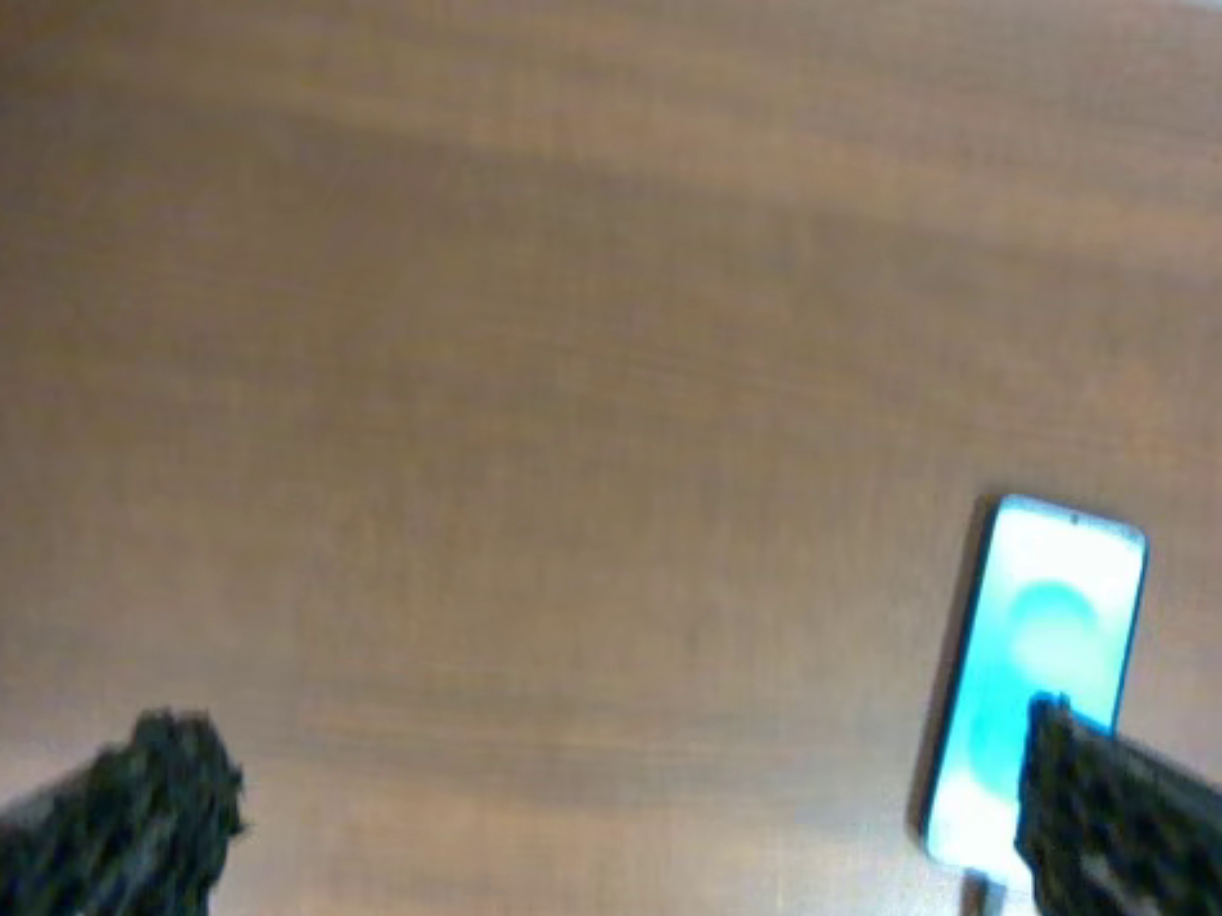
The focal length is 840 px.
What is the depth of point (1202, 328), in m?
0.40
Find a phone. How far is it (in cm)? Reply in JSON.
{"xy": [1061, 557], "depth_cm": 37.4}
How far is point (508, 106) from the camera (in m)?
0.37
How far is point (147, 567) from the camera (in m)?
0.34
